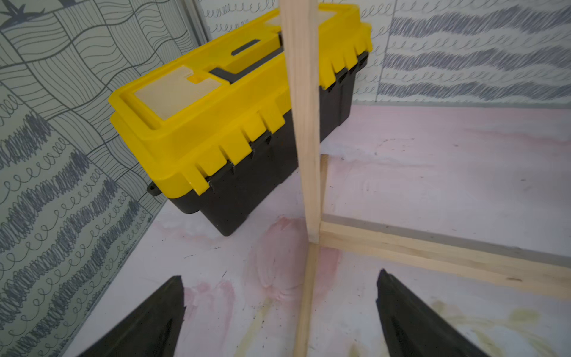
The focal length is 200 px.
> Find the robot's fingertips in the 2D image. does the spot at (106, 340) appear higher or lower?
Lower.
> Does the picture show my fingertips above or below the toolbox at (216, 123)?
Below.
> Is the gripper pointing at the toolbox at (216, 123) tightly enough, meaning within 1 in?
Nope.
